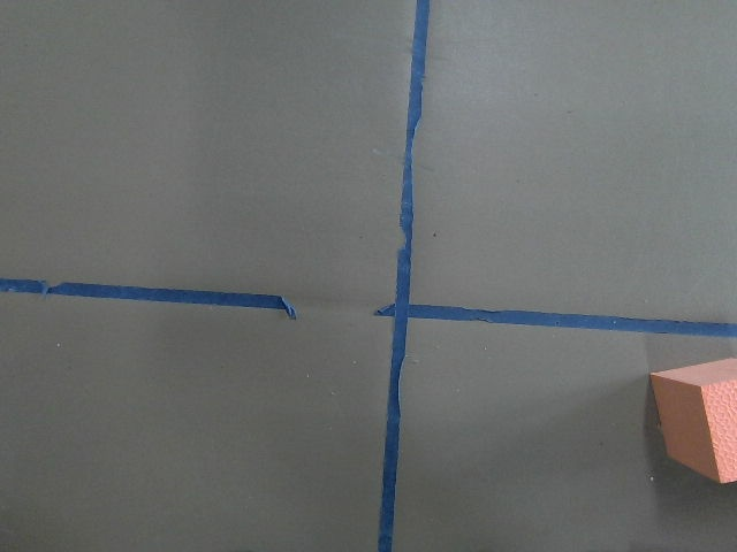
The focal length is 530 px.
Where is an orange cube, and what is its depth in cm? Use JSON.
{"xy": [694, 396], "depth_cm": 33.0}
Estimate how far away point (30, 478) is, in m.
0.394
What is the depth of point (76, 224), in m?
0.402
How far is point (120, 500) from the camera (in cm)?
39.1
